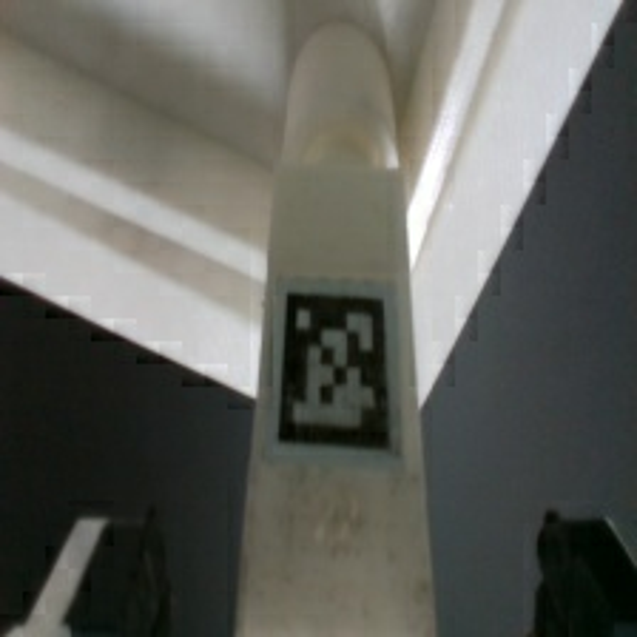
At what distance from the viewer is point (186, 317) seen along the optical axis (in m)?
0.141

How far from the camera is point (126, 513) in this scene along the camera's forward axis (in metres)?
0.235

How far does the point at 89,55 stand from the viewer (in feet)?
0.438

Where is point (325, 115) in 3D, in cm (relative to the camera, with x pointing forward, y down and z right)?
(11.4, -2.8, 0.1)

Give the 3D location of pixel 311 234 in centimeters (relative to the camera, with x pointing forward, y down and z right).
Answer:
(9.6, -1.0, -0.3)

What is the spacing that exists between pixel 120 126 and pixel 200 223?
0.097ft

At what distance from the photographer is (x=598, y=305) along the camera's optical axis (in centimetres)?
17.3

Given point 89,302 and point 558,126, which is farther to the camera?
point 89,302

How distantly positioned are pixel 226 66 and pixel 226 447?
4.32 inches

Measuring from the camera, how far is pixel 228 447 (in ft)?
0.695

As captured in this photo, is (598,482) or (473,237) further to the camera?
(598,482)

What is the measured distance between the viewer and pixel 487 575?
249 mm

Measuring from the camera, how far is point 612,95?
0.459 ft

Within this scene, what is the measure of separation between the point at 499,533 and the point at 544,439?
44 millimetres

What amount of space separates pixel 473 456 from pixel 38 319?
191 millimetres

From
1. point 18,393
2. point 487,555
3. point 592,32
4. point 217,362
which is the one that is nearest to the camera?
point 592,32

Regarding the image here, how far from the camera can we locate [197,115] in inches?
5.57

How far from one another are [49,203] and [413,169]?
0.336ft

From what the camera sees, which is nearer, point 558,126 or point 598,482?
point 558,126

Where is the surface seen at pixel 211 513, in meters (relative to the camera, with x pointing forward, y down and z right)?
(0.233, 0.058, -0.058)

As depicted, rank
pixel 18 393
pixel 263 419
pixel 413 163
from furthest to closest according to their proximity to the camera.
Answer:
pixel 18 393
pixel 413 163
pixel 263 419

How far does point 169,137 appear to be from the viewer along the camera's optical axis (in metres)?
0.137

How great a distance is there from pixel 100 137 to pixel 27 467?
0.480ft
